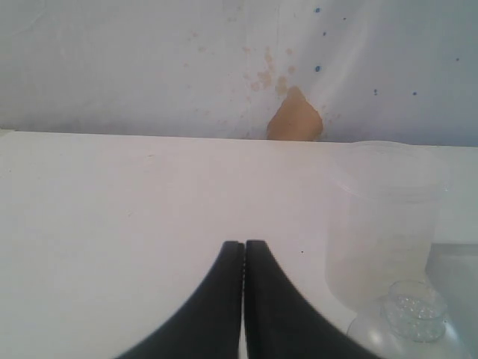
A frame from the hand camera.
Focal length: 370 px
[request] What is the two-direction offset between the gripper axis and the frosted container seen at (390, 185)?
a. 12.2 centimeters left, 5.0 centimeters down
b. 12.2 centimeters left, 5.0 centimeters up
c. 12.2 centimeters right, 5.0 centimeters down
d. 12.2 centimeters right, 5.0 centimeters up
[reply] c. 12.2 centimeters right, 5.0 centimeters down
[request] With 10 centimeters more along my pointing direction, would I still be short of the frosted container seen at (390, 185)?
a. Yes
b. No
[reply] a. Yes
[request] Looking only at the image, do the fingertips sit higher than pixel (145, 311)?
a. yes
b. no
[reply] a. yes
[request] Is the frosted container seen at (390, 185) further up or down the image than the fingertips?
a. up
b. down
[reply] a. up
